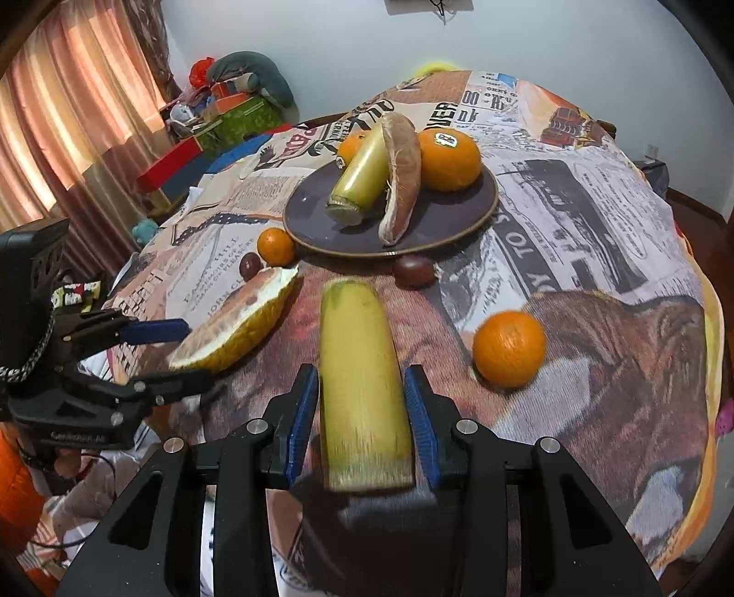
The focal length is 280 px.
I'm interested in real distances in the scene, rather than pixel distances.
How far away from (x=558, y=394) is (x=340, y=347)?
11.4cm

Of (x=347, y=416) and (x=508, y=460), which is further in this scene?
(x=347, y=416)

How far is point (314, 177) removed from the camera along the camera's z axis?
28.7 cm

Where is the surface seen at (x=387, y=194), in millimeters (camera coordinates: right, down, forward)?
(22, -83, 202)

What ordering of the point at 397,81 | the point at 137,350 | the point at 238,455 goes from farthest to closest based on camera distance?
the point at 397,81, the point at 137,350, the point at 238,455

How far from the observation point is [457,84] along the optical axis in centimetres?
44.4

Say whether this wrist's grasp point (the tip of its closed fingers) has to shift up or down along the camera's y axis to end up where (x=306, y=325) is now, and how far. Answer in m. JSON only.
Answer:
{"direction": "up", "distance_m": 0.023}

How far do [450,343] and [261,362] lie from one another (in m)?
0.114

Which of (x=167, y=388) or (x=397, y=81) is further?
(x=397, y=81)

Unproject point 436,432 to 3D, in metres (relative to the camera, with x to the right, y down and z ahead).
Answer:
(0.023, 0.038, 0.077)

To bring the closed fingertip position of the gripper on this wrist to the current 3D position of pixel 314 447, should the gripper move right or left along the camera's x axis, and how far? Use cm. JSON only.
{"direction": "left", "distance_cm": 2.3}

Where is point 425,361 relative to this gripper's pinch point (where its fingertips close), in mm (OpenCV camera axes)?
(34, -7, 15)

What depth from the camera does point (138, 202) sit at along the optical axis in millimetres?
1311

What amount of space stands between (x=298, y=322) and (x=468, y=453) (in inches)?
5.39

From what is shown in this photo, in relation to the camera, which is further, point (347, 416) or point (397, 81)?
point (397, 81)

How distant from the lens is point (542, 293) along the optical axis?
14.9 cm

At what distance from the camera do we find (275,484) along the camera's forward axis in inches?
2.52

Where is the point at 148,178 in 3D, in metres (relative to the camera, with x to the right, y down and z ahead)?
(-0.809, -0.485, 0.792)

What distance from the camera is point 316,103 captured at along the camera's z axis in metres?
1.392

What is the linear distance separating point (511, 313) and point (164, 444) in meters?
0.148

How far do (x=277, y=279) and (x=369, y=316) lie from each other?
88 mm

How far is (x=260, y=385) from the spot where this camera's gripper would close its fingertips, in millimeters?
66

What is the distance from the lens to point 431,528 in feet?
0.295

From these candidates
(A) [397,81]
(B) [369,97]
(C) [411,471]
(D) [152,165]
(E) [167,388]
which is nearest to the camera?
(C) [411,471]

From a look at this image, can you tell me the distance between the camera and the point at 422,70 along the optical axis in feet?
3.385

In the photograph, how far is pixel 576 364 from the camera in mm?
119

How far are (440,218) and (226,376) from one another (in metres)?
0.195
